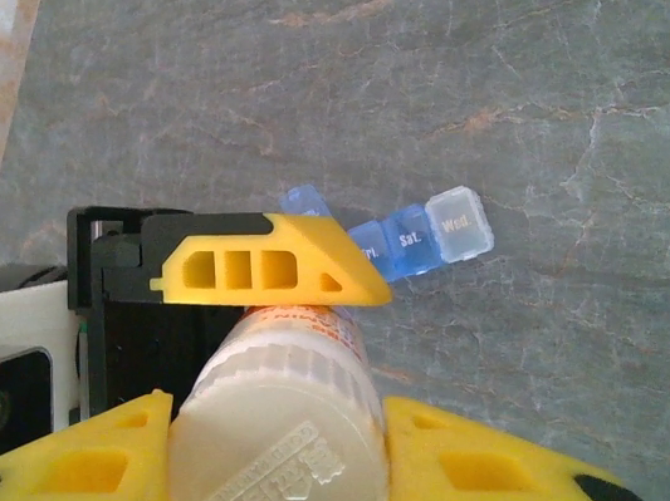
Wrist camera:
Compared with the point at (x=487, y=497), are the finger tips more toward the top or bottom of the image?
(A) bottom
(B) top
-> (B) top
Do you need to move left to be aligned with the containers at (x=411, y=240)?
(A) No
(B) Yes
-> (A) No
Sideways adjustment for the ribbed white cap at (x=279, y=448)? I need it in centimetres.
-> 0.1cm to the left.
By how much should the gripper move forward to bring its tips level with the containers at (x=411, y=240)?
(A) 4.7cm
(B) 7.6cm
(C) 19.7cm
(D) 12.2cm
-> (C) 19.7cm
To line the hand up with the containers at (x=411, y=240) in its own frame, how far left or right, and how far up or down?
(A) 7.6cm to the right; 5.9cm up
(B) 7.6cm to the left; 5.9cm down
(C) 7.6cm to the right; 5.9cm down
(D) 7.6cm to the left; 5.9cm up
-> (C) 7.6cm to the right; 5.9cm down
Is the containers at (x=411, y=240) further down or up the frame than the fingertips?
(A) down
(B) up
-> (B) up
